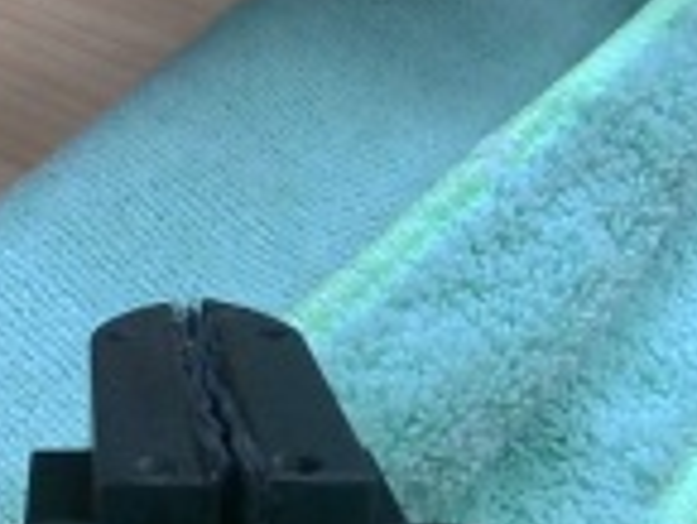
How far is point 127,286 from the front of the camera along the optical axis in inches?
6.59

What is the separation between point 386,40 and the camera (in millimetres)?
219

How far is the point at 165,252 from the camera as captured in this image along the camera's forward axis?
174 mm

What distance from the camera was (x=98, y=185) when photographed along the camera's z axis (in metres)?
0.18

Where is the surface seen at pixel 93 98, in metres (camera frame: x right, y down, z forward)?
(-0.054, -0.035, 0.220)

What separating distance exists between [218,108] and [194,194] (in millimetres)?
23

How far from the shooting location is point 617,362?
0.17 metres

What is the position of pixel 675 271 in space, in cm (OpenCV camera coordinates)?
(5.1, 0.2, 18.6)

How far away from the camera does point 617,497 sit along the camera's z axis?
14.7cm

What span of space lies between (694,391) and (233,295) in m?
0.07

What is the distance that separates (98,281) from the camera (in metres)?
0.17

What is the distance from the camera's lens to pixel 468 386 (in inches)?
4.85

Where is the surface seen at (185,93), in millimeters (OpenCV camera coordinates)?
(-31, -32, 200)

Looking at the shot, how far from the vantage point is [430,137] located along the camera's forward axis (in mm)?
203

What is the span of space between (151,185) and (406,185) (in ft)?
0.15
